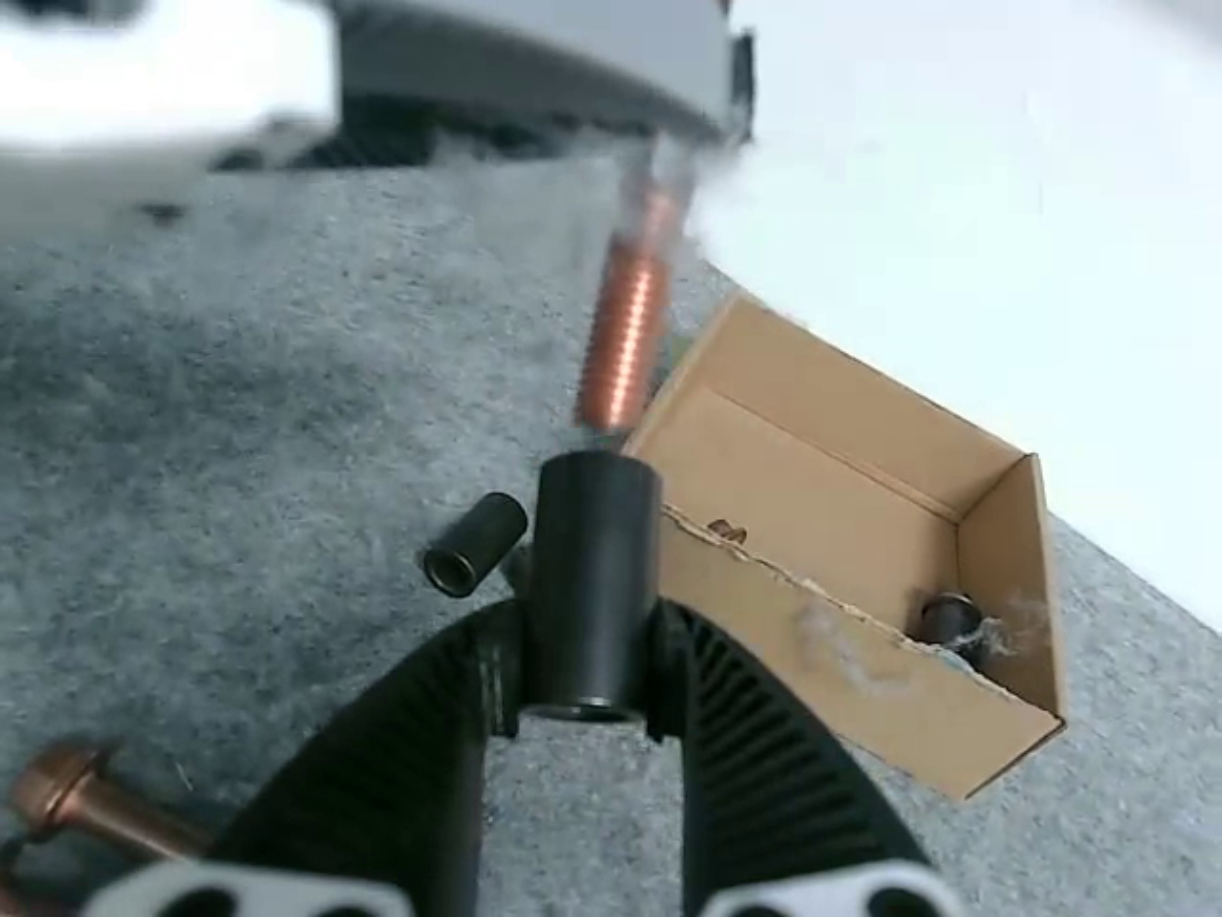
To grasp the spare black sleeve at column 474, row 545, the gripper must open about 0.7 inches.
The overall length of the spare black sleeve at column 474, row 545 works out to 1.5 inches.
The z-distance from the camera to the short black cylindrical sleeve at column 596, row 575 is 5.0 inches.
